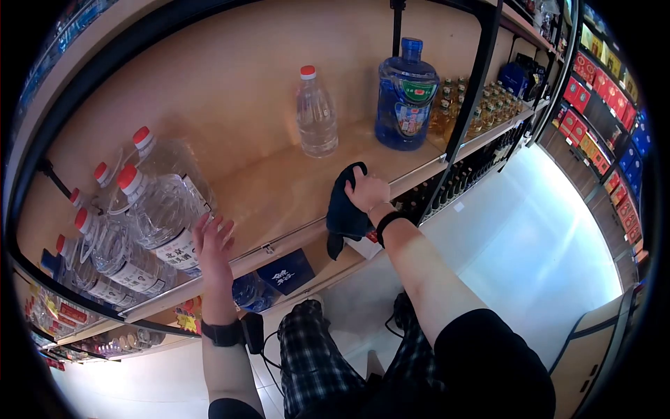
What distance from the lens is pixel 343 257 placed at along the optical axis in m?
1.006

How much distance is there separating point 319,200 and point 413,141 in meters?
0.389

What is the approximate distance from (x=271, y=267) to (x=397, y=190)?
0.469 m

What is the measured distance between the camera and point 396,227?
0.362 meters

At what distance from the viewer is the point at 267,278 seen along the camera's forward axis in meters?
0.709

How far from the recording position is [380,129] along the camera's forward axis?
0.650 metres

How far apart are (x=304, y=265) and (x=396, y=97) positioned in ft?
2.179

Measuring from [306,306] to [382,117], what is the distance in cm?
67.9

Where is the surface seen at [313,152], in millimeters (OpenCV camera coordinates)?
(-56, -156, 667)

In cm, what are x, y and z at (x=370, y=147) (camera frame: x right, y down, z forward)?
(13.0, -18.2, 69.0)

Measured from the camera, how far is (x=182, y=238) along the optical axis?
1.035 feet

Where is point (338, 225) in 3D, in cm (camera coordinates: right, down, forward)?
(1.5, 5.5, 48.6)

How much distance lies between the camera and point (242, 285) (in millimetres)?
687

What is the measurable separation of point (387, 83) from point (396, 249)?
1.400 feet

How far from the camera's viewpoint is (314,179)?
0.604 meters

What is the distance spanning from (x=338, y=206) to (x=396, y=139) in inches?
13.53

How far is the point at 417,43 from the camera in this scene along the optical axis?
41.7 centimetres

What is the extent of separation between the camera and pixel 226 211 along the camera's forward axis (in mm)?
566

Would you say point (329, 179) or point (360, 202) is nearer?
point (360, 202)
